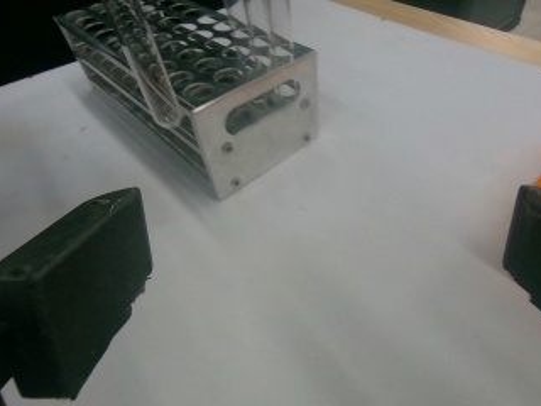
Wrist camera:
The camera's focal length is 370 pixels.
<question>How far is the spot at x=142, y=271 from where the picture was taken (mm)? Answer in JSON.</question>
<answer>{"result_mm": 85}</answer>
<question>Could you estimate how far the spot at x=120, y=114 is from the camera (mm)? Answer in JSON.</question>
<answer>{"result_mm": 362}</answer>
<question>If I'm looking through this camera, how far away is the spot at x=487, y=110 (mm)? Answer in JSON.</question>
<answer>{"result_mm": 298}</answer>
